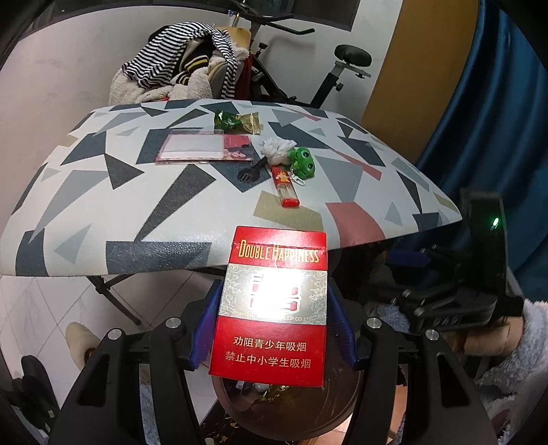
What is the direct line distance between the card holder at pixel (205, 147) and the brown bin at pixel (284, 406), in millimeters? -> 580
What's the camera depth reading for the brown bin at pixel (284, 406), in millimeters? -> 366
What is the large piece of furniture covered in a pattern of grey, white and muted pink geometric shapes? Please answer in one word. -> Bed
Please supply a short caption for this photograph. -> Gripper holding a box above a bin
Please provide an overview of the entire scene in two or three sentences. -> A black gripper holds a red and gold box above a round bin in a room with a pale tiled floor. Behind it is a bed with a geometric-patterned cover, on which several small items are scattered. Clothes and an exercise bike are visible at the back, with a blue curtain on the right.
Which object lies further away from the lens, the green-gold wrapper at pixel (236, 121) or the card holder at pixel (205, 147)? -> green-gold wrapper
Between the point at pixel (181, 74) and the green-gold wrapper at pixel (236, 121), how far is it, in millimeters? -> 598
